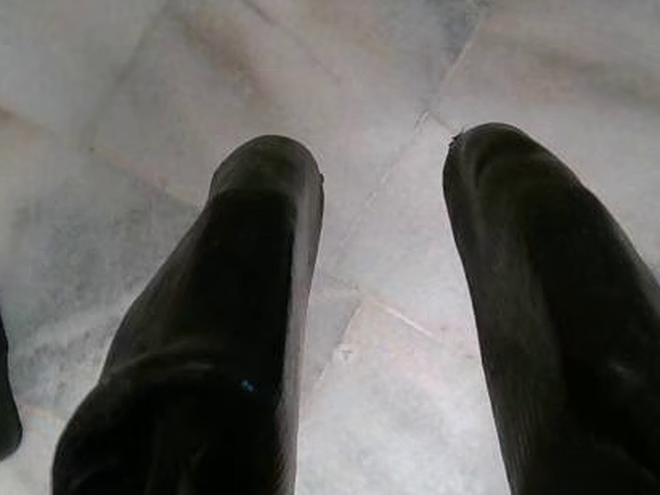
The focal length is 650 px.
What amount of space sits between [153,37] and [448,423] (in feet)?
1.641

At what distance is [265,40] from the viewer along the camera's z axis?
66.1 centimetres

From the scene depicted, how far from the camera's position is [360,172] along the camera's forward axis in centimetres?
67.0

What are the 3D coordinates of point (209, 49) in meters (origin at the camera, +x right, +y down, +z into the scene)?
(-0.122, -0.202, 0.659)

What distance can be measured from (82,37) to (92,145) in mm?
108

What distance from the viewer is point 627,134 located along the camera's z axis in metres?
0.680

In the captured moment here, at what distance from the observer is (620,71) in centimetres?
67.5

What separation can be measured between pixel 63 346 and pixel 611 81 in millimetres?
631

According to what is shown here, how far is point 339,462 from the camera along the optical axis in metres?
0.688

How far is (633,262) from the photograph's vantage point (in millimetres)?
108

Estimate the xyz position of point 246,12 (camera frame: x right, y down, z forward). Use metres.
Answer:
(-0.085, -0.241, 0.659)

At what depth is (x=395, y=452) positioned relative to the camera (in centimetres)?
68.9

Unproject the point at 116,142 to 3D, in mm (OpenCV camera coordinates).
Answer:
(-214, -106, 661)

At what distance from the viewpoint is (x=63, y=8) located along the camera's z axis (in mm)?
653

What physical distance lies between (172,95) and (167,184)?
0.089 metres

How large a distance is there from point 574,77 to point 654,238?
0.195m

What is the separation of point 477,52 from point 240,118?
25.7 centimetres

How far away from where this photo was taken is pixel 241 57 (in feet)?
2.167
